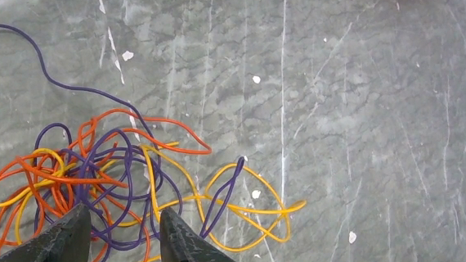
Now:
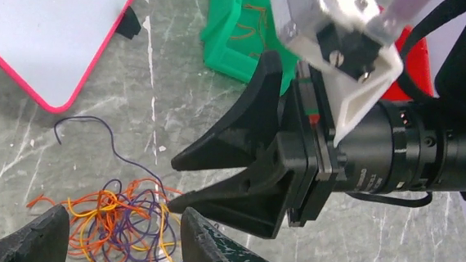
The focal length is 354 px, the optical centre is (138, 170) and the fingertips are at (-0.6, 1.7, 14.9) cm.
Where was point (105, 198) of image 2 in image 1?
[43, 162]
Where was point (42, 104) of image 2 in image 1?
out of view
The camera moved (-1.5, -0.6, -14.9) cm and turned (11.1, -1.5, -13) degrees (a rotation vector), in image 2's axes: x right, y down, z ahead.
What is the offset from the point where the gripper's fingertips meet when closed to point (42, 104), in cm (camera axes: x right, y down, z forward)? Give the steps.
Same point in image 1: out of view, so can't triangulate
Depth: about 33.6 cm
Right of the camera = (x - centre x) * depth / focal length = (42 - 138) * 33.6 / 354 = -9.1 cm
Down from the camera = (y - centre y) * depth / focal length = (104 - 170) * 33.6 / 354 = -6.3 cm
Offset = (right, down, depth) - fingertips = (-9.1, -6.3, 33.6) - (-0.6, 1.7, 14.9) = (-8.5, -8.0, 18.7) cm
Between the fingers? no
